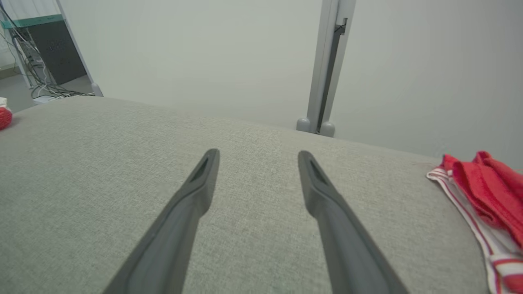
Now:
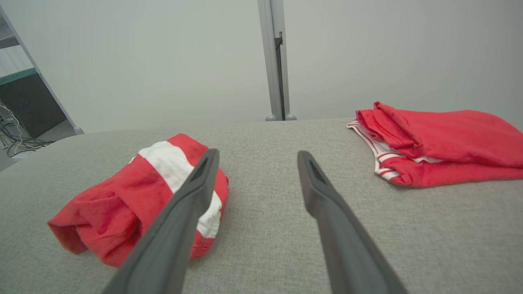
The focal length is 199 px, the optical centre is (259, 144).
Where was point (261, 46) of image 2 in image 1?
[315, 32]
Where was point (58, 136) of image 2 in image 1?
[80, 88]
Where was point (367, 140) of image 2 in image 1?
[466, 212]
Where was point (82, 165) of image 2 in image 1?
[63, 143]
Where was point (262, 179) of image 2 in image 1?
[296, 252]
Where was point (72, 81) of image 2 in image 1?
[96, 33]
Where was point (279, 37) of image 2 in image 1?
[342, 25]
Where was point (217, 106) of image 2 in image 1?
[245, 94]
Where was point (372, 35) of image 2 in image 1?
[466, 48]
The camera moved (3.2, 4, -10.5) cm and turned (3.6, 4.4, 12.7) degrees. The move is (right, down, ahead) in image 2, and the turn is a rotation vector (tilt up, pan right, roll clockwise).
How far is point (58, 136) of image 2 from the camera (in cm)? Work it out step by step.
Match in image 1: (80, 88)
Lens distortion: too large to triangulate
Estimated depth ≈ 151.5 cm
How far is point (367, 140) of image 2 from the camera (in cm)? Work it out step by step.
Match in image 1: (466, 212)
Lens distortion: too large to triangulate
Estimated depth ≈ 29.6 cm
